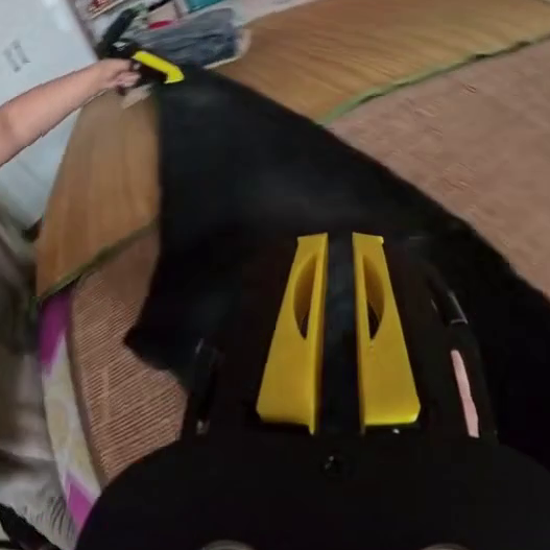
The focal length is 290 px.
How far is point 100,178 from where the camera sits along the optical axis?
0.63m

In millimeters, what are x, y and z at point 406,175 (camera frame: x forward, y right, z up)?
(359, 176, 135)

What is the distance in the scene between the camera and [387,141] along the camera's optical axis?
0.40 metres

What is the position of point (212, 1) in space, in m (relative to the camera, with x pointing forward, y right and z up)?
(1.998, -0.750, 2.431)

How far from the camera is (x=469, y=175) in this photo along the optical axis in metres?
0.33

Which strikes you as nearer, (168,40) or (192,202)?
(192,202)

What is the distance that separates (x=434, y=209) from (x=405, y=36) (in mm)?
671

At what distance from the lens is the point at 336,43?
0.66 m

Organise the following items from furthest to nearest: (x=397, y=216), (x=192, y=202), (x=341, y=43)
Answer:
(x=341, y=43) > (x=192, y=202) > (x=397, y=216)

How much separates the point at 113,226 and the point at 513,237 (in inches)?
24.73

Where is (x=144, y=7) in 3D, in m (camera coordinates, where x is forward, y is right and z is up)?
(1.912, -1.378, 2.306)

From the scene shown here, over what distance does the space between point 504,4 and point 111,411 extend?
5.767 ft

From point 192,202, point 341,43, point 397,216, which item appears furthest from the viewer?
point 341,43

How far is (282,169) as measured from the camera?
16.75 inches

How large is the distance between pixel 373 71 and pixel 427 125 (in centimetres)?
24.1

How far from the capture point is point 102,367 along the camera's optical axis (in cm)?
37.1

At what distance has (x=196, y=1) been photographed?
1969 mm

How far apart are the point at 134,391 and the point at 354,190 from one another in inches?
14.85

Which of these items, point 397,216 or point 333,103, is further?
point 333,103

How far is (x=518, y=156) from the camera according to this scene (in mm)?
314

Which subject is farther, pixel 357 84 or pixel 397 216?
pixel 357 84

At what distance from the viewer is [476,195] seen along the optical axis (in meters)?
0.31

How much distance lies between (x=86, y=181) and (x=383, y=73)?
2.448 feet
